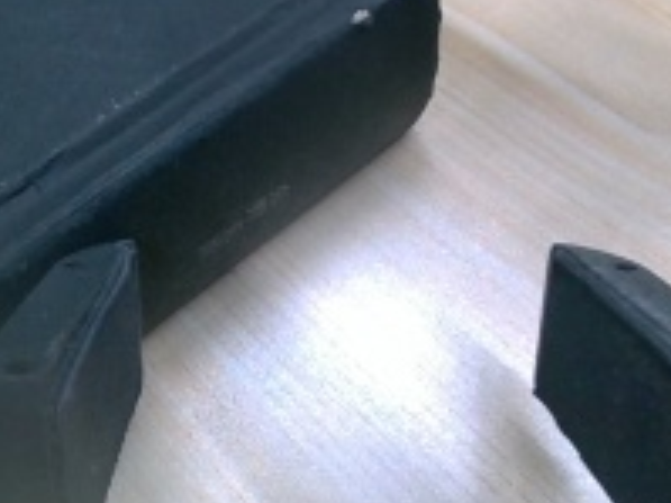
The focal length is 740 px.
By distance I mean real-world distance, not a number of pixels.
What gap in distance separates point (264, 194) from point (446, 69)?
54 millimetres

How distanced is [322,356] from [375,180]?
0.121 feet

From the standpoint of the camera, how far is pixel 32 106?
0.10 meters

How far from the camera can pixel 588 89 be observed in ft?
0.50

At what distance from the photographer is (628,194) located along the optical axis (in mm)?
141

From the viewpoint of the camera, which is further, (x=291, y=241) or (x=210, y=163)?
(x=291, y=241)

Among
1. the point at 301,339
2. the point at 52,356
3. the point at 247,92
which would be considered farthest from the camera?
the point at 301,339

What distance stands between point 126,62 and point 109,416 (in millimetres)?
47

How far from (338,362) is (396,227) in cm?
2.8

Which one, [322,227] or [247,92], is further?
[322,227]

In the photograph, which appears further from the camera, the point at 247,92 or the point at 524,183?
the point at 524,183

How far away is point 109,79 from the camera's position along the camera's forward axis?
0.09 meters

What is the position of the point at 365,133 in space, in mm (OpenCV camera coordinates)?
(5, -22, 135)

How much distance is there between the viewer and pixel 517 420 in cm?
12.1

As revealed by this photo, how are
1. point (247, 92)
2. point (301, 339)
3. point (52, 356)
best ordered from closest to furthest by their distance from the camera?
point (52, 356), point (247, 92), point (301, 339)

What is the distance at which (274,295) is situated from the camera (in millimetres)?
131

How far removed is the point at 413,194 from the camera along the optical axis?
5.54 inches

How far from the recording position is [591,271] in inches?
3.52

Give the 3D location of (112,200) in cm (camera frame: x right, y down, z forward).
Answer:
(-2.9, -0.7, 9.3)

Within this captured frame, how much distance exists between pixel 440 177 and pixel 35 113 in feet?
0.25

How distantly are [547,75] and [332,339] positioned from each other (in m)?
0.07

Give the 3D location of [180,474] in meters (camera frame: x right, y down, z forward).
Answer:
(-0.025, 0.036, 0.116)

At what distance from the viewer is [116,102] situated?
9.2 centimetres
